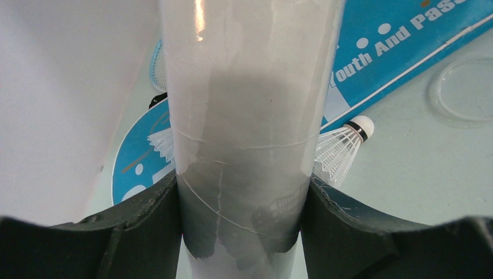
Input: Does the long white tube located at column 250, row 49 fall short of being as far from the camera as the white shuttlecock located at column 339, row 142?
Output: yes
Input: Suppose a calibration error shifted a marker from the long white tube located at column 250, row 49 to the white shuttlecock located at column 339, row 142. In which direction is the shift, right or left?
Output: right
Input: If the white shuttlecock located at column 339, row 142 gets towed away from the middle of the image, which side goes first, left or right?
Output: right
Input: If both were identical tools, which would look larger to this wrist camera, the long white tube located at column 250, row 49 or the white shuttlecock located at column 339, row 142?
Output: the long white tube
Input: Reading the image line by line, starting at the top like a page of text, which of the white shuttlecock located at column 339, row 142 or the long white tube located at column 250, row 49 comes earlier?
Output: the long white tube
